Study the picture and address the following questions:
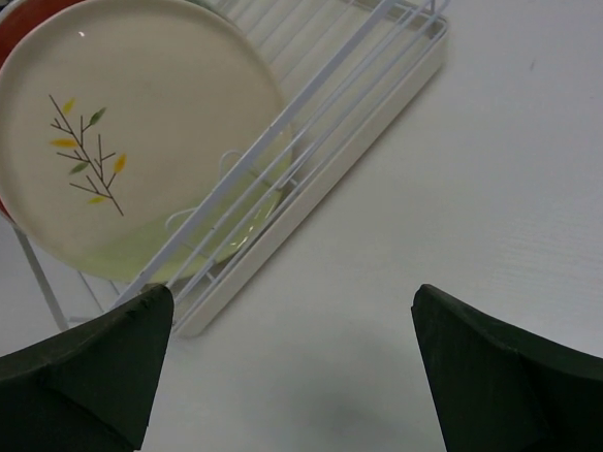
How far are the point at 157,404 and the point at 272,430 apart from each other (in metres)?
0.124

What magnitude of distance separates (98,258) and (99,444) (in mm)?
238

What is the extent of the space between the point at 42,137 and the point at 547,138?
37.2 centimetres

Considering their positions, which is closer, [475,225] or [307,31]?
[475,225]

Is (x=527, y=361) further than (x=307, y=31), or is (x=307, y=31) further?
(x=307, y=31)

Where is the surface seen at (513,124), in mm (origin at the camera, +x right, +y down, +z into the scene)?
(179, -86, 343)

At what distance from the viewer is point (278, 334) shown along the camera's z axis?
0.358m

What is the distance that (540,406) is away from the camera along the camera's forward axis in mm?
71

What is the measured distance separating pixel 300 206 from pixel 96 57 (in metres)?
0.188

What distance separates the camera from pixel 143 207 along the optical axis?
0.304 meters

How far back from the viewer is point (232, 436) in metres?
0.342

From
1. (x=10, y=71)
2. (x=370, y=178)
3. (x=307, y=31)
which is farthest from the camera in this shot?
(x=307, y=31)

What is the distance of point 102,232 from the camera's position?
0.298 m

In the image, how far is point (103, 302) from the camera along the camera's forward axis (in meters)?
0.450

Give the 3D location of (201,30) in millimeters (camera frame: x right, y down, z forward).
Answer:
(-67, -132, 273)

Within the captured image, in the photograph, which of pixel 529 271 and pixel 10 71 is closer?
pixel 10 71

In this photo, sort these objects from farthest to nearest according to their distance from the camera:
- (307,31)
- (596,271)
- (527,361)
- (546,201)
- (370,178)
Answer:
1. (307,31)
2. (370,178)
3. (546,201)
4. (596,271)
5. (527,361)

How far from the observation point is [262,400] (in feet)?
1.123

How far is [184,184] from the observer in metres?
0.310

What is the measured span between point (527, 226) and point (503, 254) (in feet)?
0.093

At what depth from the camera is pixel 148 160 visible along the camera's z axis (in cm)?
29.2

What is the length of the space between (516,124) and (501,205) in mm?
75

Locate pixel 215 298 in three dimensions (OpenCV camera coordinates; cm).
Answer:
(-7.5, 6.4, 35.2)
